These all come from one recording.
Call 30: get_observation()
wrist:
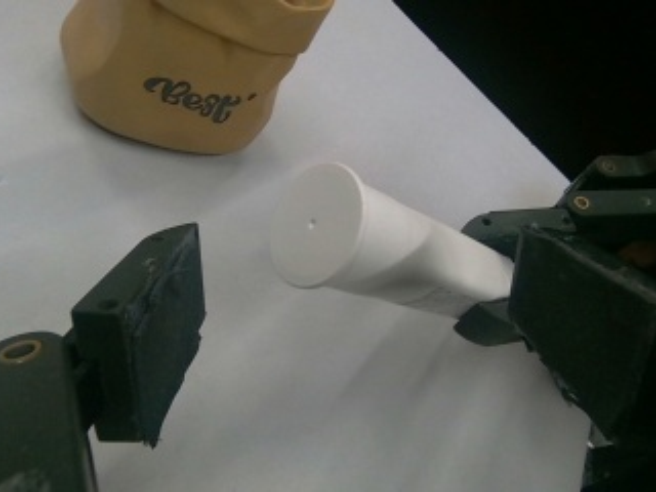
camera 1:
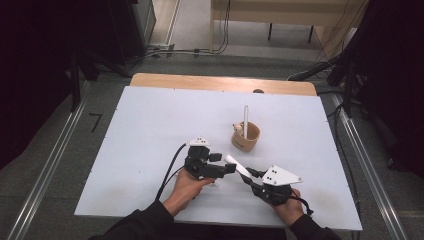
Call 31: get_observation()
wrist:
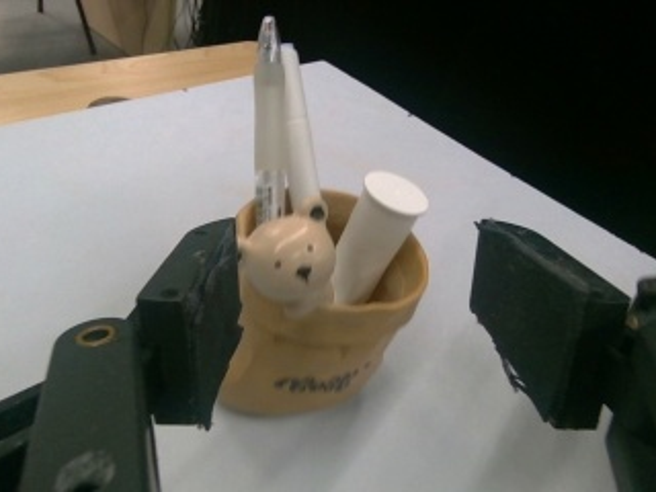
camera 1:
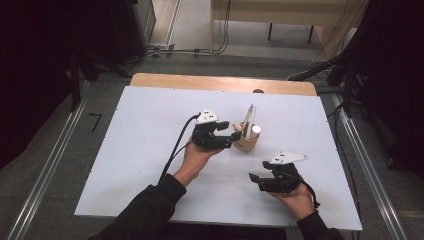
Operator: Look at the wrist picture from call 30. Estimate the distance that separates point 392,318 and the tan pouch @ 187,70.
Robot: 13.2 cm
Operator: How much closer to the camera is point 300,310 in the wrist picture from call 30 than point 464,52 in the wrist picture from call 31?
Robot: 70.0 cm
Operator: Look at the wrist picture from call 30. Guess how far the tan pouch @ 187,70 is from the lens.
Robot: 14.9 cm
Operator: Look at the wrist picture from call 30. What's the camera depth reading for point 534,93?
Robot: 78.7 cm
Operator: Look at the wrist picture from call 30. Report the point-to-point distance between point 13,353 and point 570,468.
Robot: 23.7 cm
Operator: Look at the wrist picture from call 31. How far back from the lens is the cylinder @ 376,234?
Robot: 16.9 cm
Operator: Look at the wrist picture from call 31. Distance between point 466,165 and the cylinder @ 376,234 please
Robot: 29.4 cm
